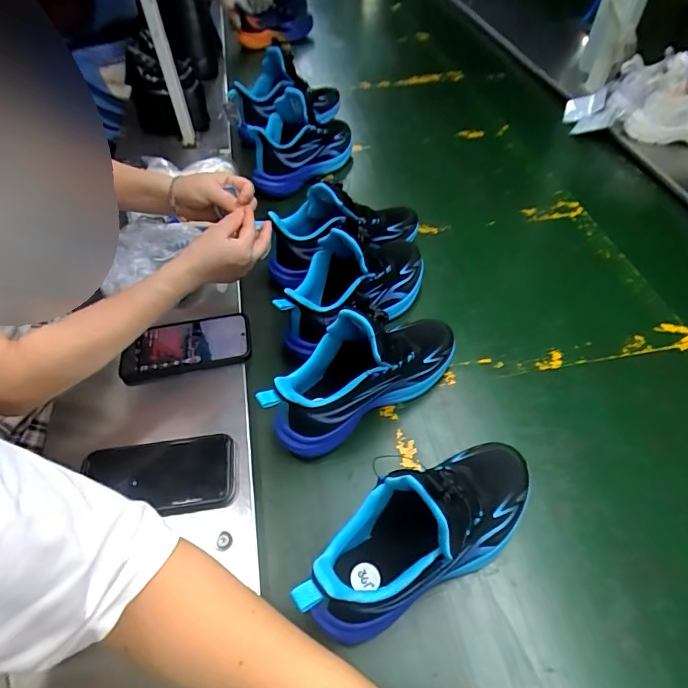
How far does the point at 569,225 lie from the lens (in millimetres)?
797

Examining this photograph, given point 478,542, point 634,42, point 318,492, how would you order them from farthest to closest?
point 634,42 > point 318,492 > point 478,542

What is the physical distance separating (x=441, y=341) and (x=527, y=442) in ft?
0.517

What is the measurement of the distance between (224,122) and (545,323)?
776 millimetres

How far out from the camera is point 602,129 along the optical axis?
0.982 meters

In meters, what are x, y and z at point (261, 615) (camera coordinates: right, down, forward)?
(-0.049, 0.162, 0.264)

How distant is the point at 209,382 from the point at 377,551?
0.366m

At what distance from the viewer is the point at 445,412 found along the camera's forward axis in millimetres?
562

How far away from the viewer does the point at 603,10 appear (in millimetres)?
1052

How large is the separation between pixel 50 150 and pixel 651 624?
3.147 ft

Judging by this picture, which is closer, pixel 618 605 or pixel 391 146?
pixel 618 605

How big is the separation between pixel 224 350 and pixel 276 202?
348 mm

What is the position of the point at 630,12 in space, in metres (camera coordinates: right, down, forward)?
(0.640, -0.742, 0.991)

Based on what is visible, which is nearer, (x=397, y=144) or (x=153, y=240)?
(x=153, y=240)

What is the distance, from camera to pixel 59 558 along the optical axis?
0.222 meters

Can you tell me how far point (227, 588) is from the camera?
267 mm

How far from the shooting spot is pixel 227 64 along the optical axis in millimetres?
1332

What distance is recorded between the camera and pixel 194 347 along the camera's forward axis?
23.01 inches

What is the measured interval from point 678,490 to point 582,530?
12.5 centimetres

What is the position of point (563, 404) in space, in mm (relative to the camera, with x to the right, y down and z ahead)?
(277, 76, 560)

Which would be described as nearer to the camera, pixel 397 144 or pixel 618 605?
pixel 618 605

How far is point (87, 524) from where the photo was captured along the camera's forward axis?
0.240 metres

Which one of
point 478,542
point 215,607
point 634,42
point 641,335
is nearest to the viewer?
point 215,607
